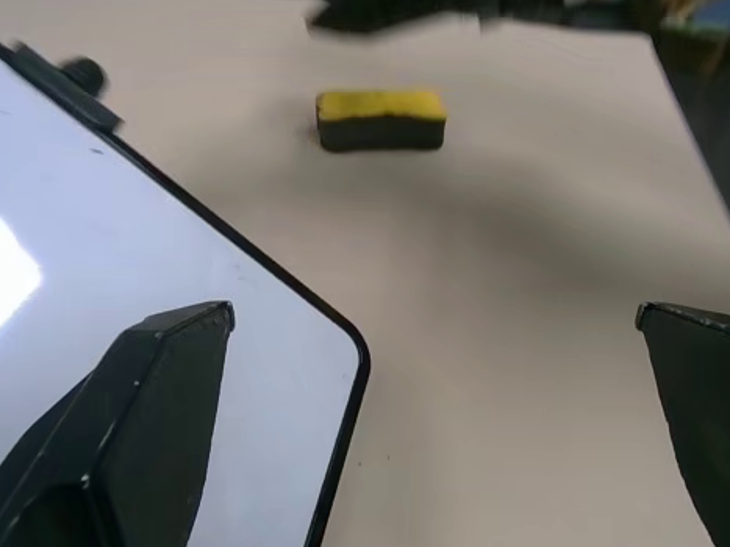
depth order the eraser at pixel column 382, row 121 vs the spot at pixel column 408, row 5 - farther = eraser at pixel column 382, row 121
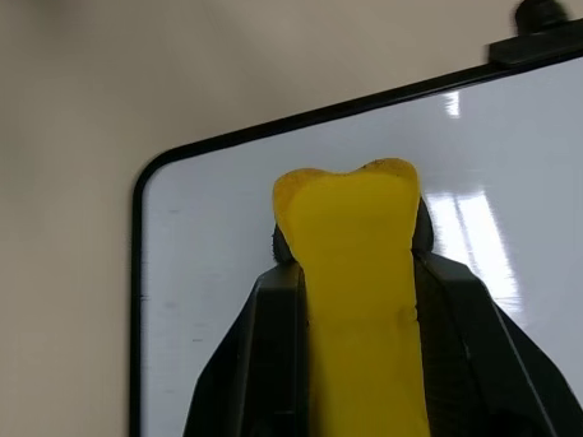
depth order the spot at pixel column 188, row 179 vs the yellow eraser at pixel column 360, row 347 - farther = spot at pixel column 188, row 179
